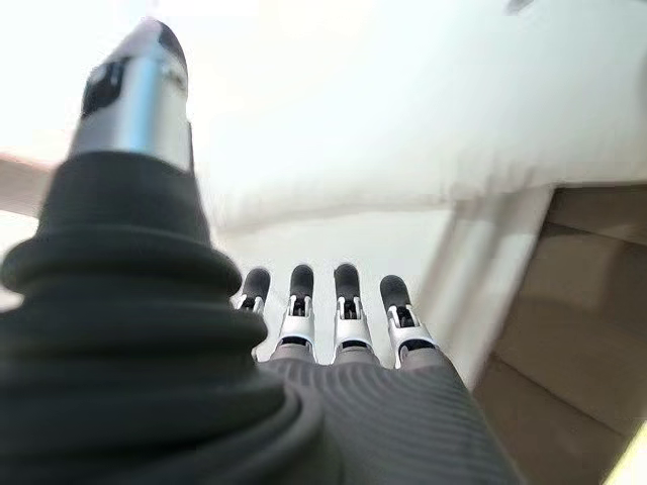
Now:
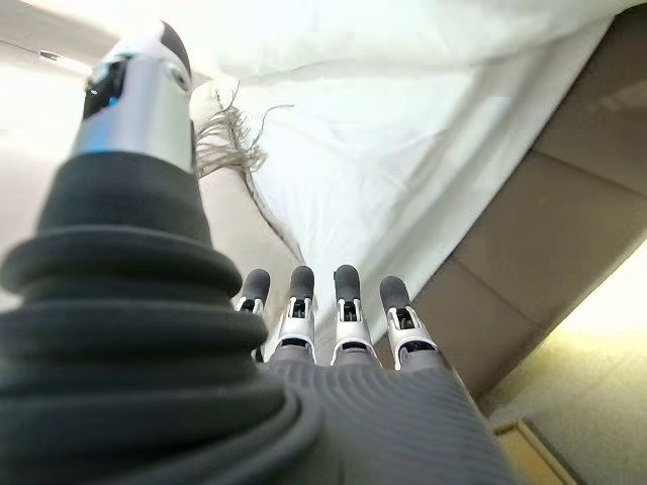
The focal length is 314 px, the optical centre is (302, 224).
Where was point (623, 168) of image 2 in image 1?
[605, 404]
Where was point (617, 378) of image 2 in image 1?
out of view
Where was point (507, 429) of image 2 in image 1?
out of view
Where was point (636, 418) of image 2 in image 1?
out of view
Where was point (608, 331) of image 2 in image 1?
out of view
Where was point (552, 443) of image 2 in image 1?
out of view
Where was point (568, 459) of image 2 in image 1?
out of view
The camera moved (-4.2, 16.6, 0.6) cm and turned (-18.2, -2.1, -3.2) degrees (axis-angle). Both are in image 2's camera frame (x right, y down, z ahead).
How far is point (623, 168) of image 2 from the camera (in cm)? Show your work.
Match in image 1: (605, 404)
Lens distortion: too large to triangulate
Depth ~ 39.0 cm
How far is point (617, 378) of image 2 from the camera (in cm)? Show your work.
Match in image 1: out of view, so can't triangulate
Depth ~ 47.4 cm
